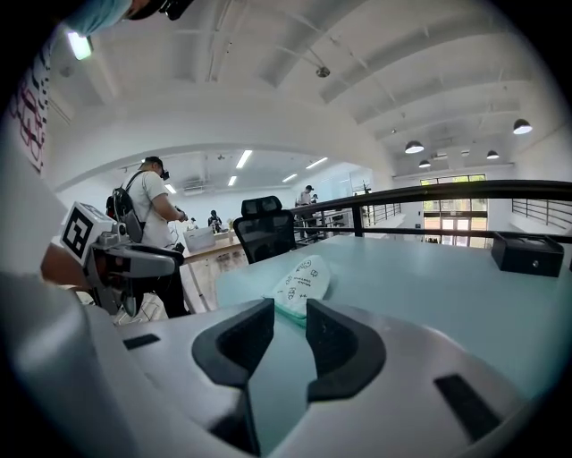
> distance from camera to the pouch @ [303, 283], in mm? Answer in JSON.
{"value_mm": 319}
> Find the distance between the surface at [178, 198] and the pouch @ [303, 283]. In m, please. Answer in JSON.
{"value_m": 6.379}
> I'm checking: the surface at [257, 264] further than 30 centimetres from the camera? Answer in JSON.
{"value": true}
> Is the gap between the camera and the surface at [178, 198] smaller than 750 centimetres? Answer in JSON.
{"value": true}
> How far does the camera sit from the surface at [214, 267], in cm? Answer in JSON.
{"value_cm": 324.2}
